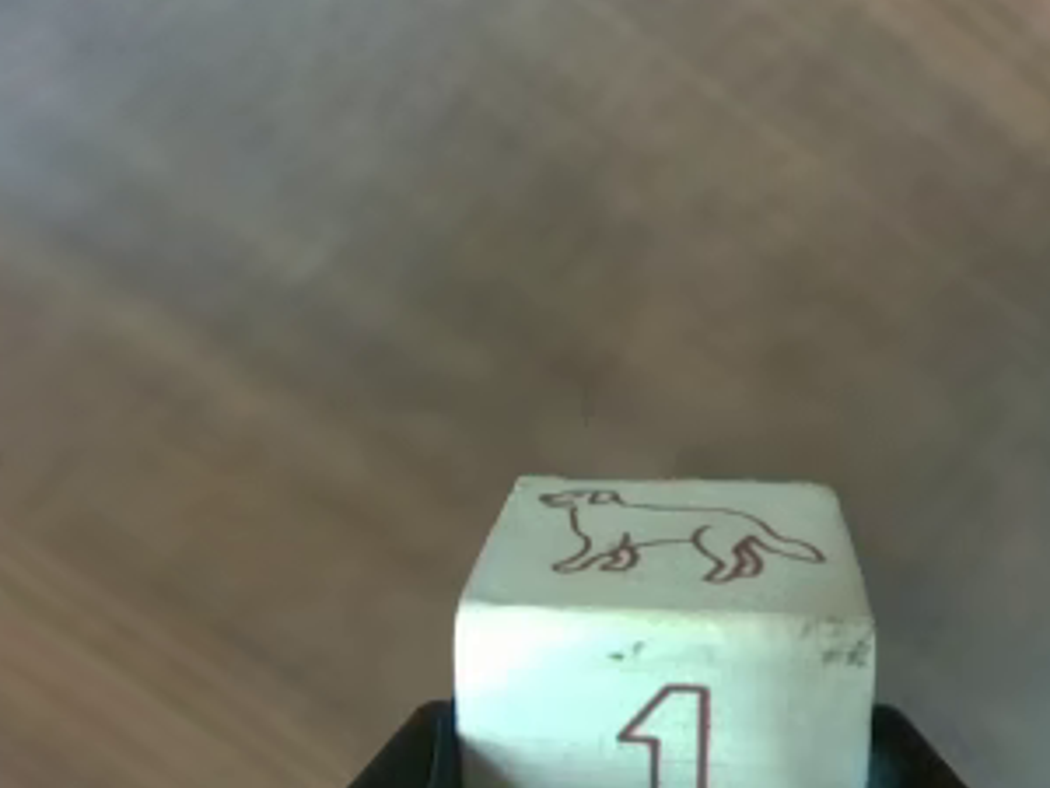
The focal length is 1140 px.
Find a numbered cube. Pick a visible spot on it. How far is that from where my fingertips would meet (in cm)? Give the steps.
Where the fingertips would meet: pixel (662, 760), depth ≈ 9.5 cm
Numbered cube: pixel (663, 611), depth ≈ 8.6 cm
Forward = object depth - fingertip depth = 8.6 - 9.5 = -0.9 cm
Right of the fingertips ≈ 0.0 cm
Down from the fingertips ≈ -1.5 cm
Straight-line distance = √(forward² + right² + down²) = √((-0.9)² + 0.0² + (-1.5)²) = 1.7 cm
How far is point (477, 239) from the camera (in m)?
0.136
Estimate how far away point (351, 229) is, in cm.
13.7
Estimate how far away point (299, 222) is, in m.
0.137
